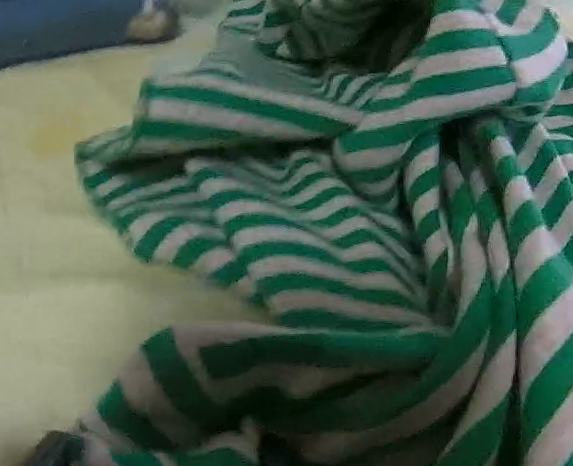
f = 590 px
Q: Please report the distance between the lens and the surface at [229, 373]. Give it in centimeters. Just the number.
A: 14.2
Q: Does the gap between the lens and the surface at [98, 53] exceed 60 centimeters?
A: Nope.
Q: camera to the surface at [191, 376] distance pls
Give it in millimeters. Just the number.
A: 141
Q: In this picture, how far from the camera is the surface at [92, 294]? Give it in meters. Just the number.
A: 0.201
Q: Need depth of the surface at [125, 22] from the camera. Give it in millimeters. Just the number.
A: 301
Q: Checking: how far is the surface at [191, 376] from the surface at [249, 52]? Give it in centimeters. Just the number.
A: 20.9
